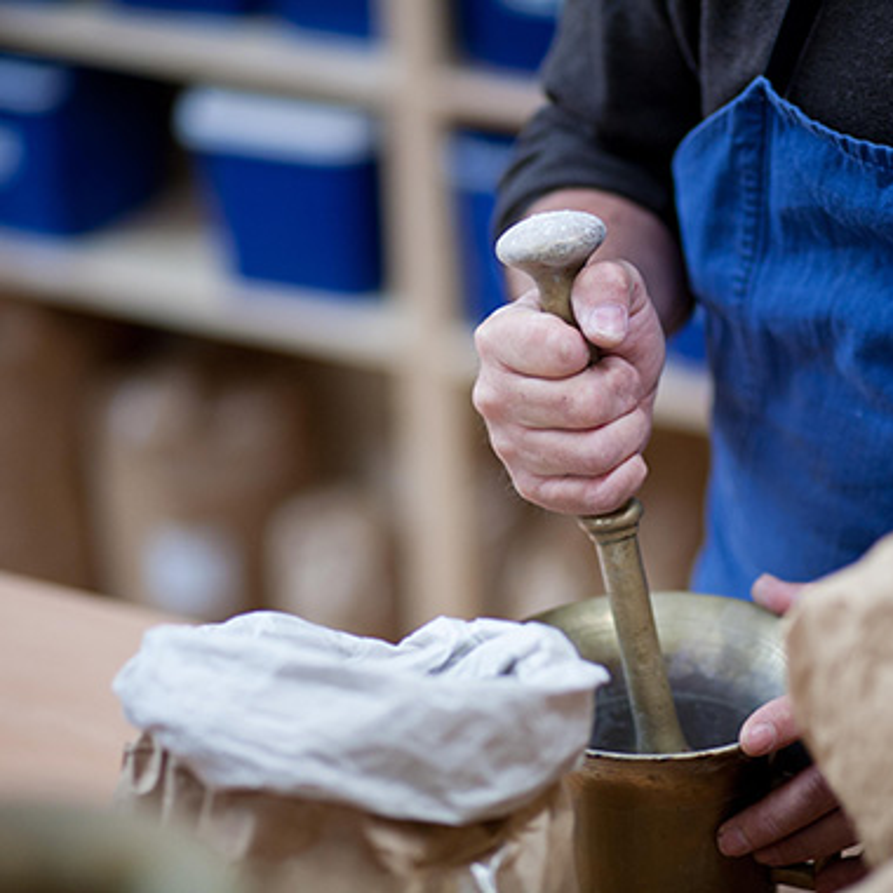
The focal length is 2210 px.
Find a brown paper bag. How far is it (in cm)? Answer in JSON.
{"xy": [196, 480], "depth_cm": 234.5}
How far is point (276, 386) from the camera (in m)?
2.412
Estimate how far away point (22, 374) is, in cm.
239.0
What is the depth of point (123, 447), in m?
2.381
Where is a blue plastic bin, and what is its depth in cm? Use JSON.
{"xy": [290, 189], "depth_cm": 210.2}
